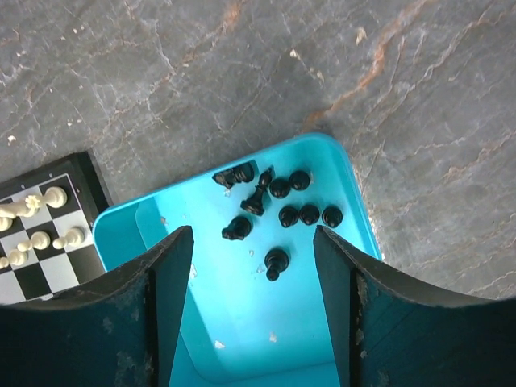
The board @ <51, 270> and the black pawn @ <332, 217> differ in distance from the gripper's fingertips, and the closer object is the black pawn.
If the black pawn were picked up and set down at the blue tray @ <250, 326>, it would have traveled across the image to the left.
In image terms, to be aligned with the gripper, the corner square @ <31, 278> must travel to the right.
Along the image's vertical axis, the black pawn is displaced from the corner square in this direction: up.
